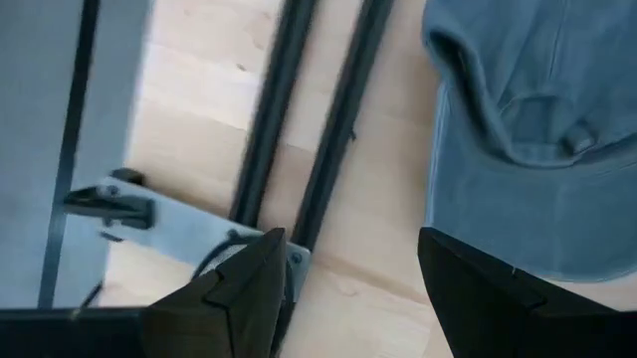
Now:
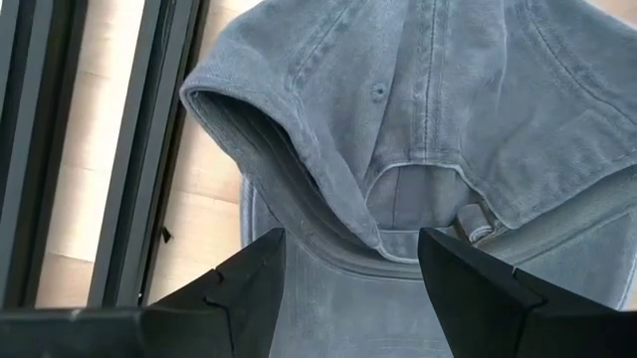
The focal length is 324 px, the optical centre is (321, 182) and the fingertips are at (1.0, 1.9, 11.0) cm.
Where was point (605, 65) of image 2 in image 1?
out of view
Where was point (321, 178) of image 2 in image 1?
[481, 92]
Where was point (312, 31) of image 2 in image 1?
out of view
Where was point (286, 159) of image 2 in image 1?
[461, 75]
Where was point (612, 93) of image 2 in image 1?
out of view
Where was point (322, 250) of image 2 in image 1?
[471, 146]
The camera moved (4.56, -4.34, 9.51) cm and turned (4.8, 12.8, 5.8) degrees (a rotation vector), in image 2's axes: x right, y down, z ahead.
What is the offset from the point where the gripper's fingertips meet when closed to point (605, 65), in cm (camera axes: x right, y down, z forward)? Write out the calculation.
Match in image 1: out of view, so can't triangulate
Depth by eye ≈ 13.9 cm
Right of the camera ≈ 12.4 cm
Down from the camera ≈ -5.1 cm
From the fingertips = (right, down, depth) − fingertips = (12.4, -5.1, 13.9) − (1.0, 1.9, 11.0) = (11.4, -7.0, 2.9) cm
Between the fingers? no
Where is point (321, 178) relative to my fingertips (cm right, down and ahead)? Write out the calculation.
Match in image 1: (481, 92)
Lens distortion: small
Without the rotation = (481, 92) rotated by (-4.8, -12.8, -5.8) degrees = (389, 116)
Parallax in x = 389 − 321 = 68 px
Pixels from centre = 389 − 321 = 68 px
Depth = (focal length × move right − pixels from centre × move ahead) ÷ parallax = (324 × 4.56 − 68 × 9.51) ÷ 68 = (1477.44 − 646.68) ÷ 68 = 830.76 ÷ 68 = 12.2 cm
Right of the camera = (x − centre x) × depth ÷ focal length = (321 − 321) × 12.2 ÷ 324 = 0.0 cm
Down from the camera = (y − centre y) × depth ÷ focal length = (178 − 182) × 12.2 ÷ 324 = -0.2 cm
From the fingertips = (right, down, depth) − fingertips = (0.0, -0.2, 12.2) − (1.0, 1.9, 11.0) = (-1.0, -2.1, 1.2) cm
Between the fingers? no
